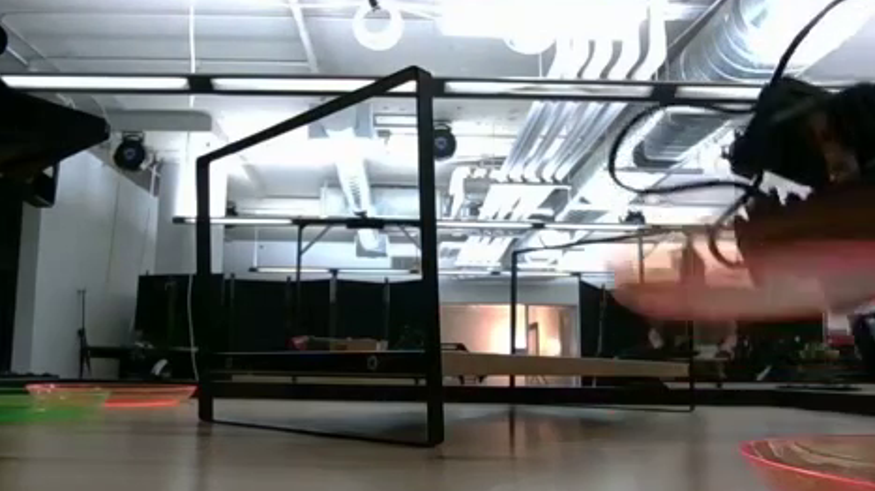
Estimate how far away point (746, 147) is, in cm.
46.3
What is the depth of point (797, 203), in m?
0.416
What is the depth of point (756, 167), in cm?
47.3
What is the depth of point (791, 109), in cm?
36.9
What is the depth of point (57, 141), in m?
0.381
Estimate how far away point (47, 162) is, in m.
0.400
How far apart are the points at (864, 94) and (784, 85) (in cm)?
14.5
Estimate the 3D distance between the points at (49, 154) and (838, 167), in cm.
48.7
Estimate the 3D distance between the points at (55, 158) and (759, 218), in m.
0.478
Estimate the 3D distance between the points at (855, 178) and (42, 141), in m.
0.494
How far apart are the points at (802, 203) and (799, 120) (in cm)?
7.5
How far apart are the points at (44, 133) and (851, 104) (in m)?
0.482
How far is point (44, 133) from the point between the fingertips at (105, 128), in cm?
3.5
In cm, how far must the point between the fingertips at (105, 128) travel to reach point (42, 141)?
3.8
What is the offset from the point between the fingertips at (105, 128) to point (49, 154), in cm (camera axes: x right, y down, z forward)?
-3.6, 1.7, -0.1
